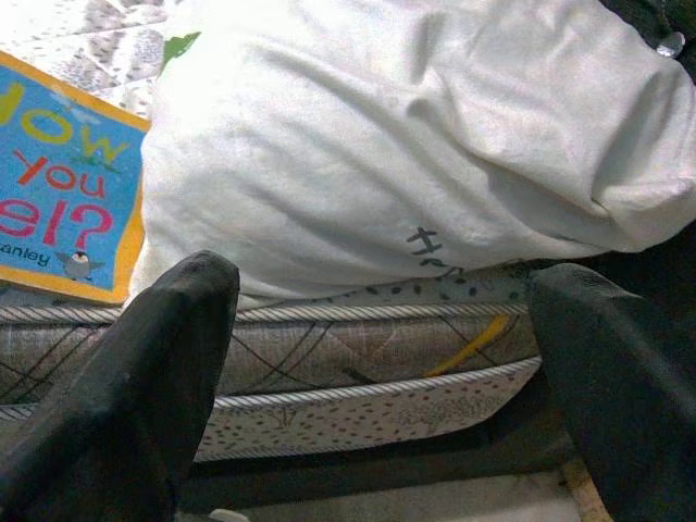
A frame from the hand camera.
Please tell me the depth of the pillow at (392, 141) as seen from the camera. 22.1 cm
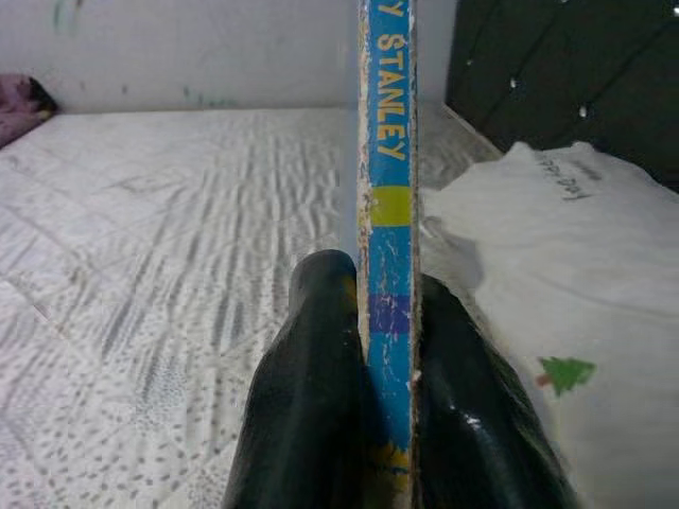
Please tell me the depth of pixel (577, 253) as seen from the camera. 48.4 cm
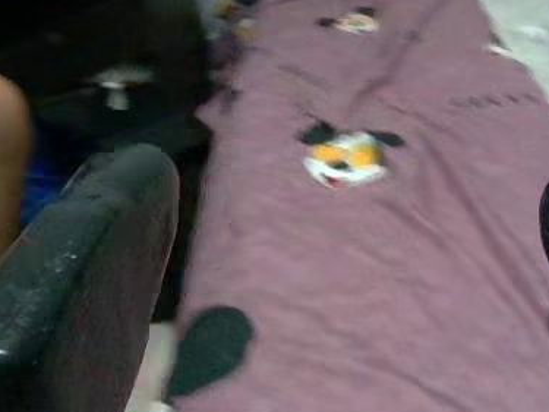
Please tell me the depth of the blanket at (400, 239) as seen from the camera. 55.4 cm
